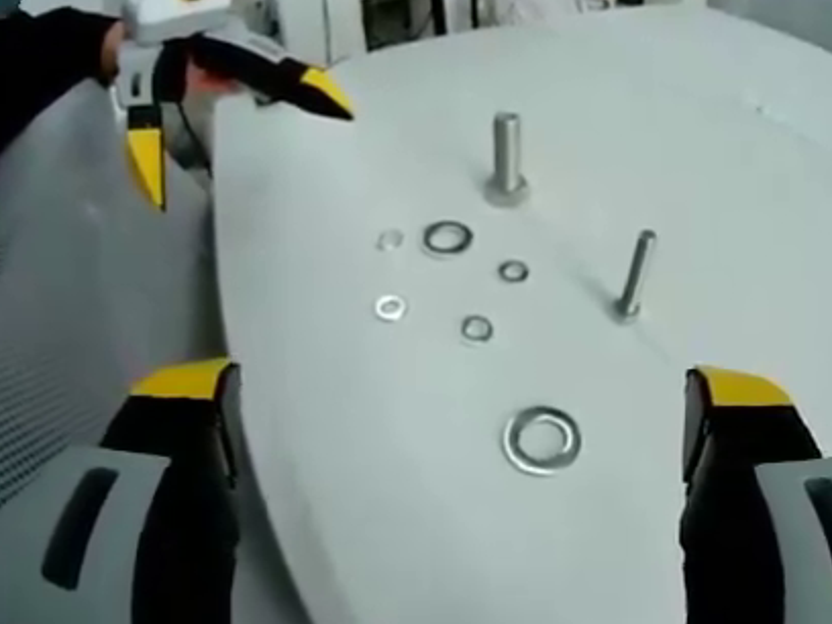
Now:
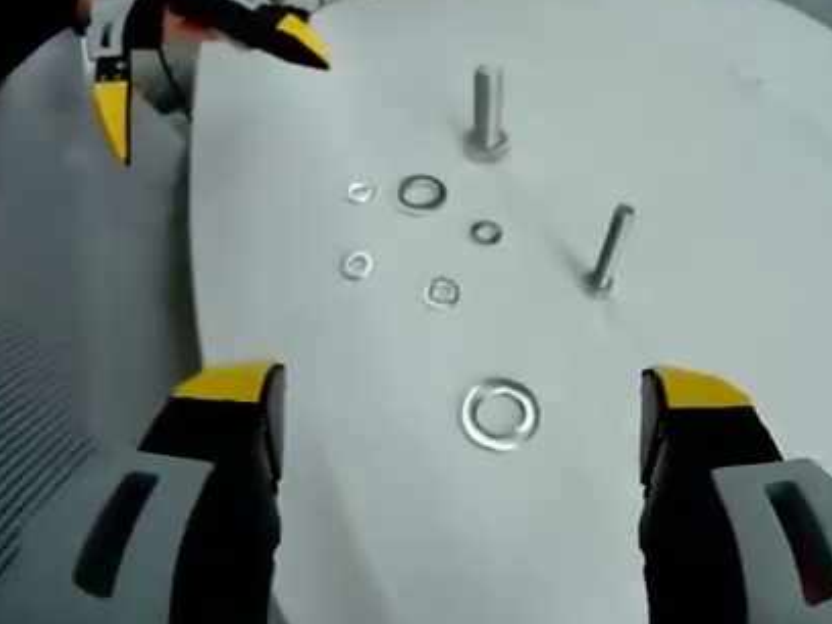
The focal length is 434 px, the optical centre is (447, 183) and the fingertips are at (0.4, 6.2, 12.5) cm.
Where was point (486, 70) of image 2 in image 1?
[504, 117]
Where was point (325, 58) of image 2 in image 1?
[349, 109]
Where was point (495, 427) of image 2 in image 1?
[538, 453]
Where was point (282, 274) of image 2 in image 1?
[315, 319]
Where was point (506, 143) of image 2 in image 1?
[526, 187]
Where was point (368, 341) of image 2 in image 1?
[405, 379]
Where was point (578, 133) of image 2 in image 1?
[594, 172]
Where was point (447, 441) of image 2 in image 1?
[492, 469]
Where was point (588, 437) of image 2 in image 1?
[628, 456]
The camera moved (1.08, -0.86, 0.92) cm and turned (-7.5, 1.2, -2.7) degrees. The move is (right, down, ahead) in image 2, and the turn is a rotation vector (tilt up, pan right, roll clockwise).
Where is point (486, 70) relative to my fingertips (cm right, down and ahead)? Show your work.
Same point in image 1: (504, 117)
Lens distortion: small
Corrected for the turn = (504, 117) rotated by (7.5, -1.2, 2.7) degrees = (501, 60)
Parallax in x = 501 - 486 = 15 px
Pixels from centre = 501 - 447 = 54 px
Depth = (focal length * move right - pixels from centre * move ahead) / parallax = (434 * 1.08 - 54 * 0.92) / 15 = (468.72 - 49.68) / 15 = 419.04 / 15 = 27.9 cm
Right of the camera: about 2.6 cm
Down from the camera: about -7.5 cm
Offset = (right, down, depth) - fingertips = (2.6, -7.5, 27.9) - (0.4, 6.2, 12.5) = (2.2, -13.7, 15.4) cm
Would the fingertips close on that exact spot? no
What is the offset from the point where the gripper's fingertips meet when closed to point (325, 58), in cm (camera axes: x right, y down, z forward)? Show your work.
Same point in image 1: (349, 109)
Lens distortion: too large to triangulate
Depth by eye: about 28.7 cm
Right of the camera: about -8.5 cm
Down from the camera: about -8.8 cm
Offset = (right, down, depth) - fingertips = (-8.5, -8.8, 28.7) - (0.4, 6.2, 12.5) = (-8.9, -15.0, 16.2) cm
Would the fingertips close on that exact spot? no
